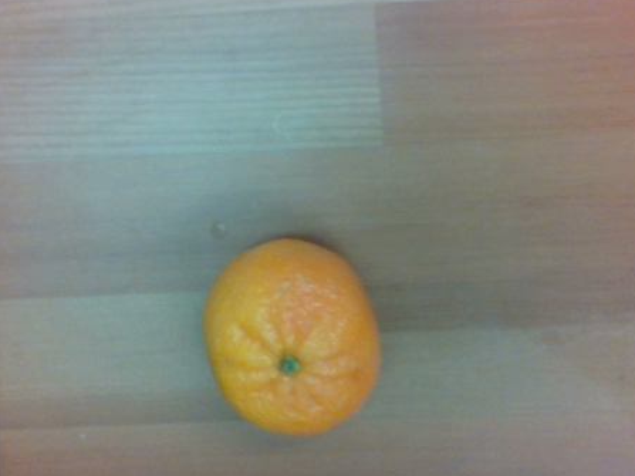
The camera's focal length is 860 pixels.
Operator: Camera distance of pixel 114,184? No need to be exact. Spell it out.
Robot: twenty-six centimetres
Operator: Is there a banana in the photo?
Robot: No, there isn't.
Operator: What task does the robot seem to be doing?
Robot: It may be getting ready to pick up the orange citrus fruit, though no action is clearly visible.
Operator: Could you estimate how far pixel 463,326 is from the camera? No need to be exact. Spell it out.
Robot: twenty-seven centimetres
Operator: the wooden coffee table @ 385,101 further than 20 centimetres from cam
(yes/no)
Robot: yes
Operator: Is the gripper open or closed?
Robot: The gripper can't be seen in this photo, so there's no way to tell.
